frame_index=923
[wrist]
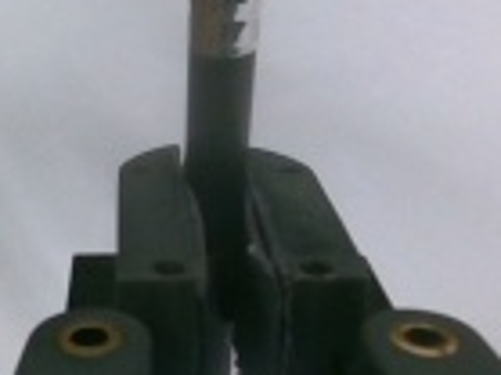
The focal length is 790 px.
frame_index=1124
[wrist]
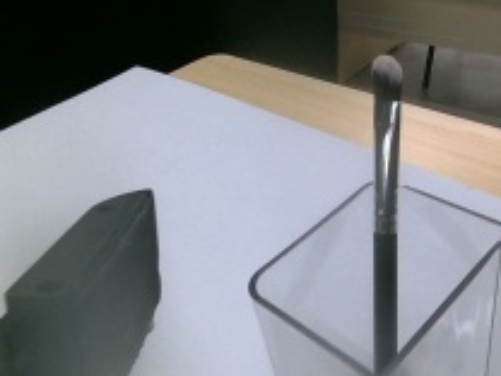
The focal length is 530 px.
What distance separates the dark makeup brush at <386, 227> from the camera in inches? Approximately 6.1in.
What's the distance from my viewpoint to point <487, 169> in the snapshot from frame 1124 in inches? Approximately 13.7in.
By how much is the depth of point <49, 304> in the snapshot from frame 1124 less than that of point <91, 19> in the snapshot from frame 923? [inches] 14.3in.
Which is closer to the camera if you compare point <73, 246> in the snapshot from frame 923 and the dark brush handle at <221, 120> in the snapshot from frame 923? The dark brush handle at <221, 120> in the snapshot from frame 923.
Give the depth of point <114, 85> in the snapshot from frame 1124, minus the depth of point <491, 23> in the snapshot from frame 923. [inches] 5.9in.
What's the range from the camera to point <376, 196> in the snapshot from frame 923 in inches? Approximately 11.8in.
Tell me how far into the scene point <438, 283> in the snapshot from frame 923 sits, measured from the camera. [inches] Approximately 10.4in.
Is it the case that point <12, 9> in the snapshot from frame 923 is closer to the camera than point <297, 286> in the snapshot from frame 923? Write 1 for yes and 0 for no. 0
